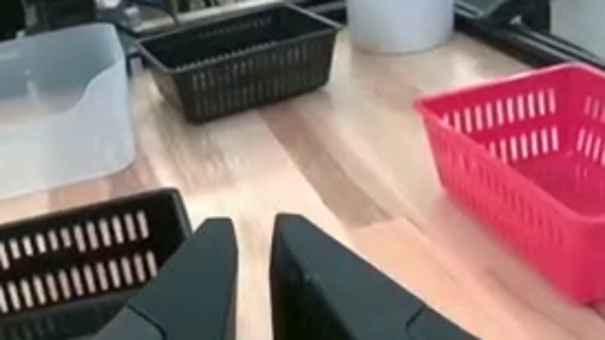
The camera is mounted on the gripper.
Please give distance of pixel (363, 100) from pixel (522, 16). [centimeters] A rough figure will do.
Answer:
Looks like 23 centimeters.
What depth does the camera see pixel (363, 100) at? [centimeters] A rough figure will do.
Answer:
That's 60 centimeters.
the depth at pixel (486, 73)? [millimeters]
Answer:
The camera is 641 millimeters from pixel (486, 73).
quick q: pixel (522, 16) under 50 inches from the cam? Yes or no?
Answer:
yes
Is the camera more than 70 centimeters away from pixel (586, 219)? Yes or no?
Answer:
no
